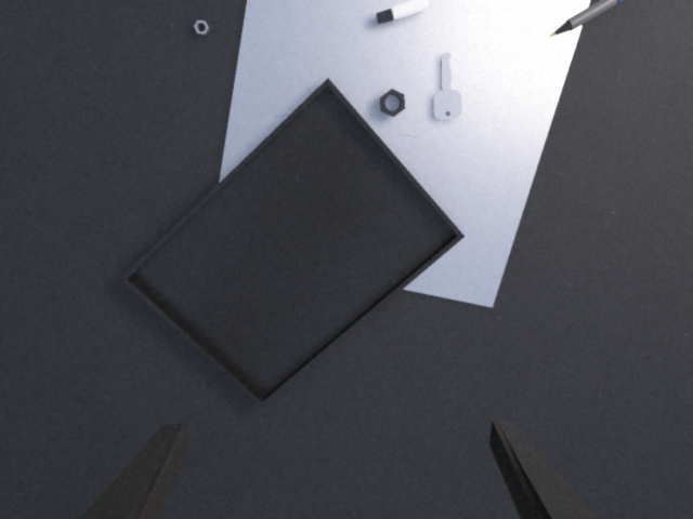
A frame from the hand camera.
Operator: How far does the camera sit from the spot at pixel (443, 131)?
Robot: 41.9 cm.
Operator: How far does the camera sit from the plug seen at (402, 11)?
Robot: 38.4 cm.
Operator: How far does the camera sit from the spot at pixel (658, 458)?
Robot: 51.5 cm.
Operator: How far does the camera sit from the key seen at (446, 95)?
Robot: 40.8 cm.
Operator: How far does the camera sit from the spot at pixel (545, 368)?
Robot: 48.4 cm.
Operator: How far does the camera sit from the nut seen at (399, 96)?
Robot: 40.1 cm.
